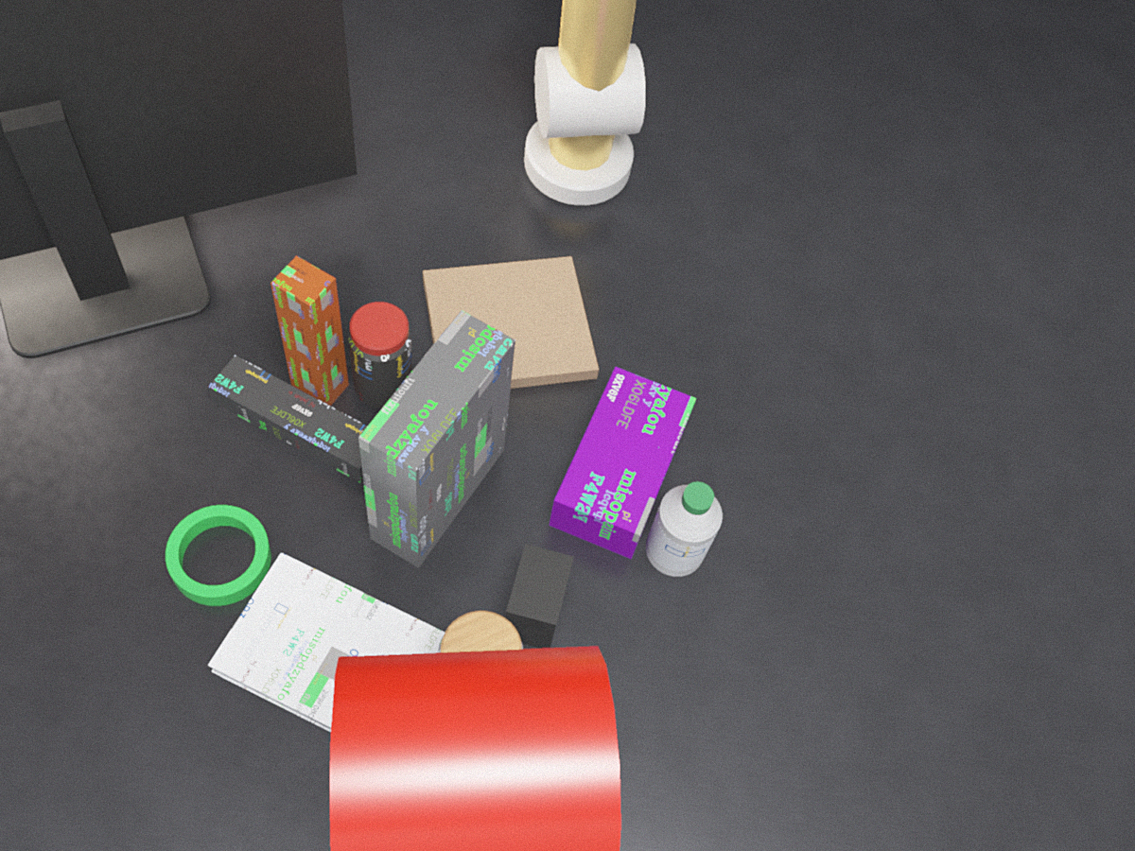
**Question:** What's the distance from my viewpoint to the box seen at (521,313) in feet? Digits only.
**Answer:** 4.5

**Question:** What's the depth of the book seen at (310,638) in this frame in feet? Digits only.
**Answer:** 3.8

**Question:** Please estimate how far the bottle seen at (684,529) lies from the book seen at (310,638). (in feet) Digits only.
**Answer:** 1.2

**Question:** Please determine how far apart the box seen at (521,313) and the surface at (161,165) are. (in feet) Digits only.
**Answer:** 1.4

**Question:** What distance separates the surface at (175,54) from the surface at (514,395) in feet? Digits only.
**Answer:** 1.6

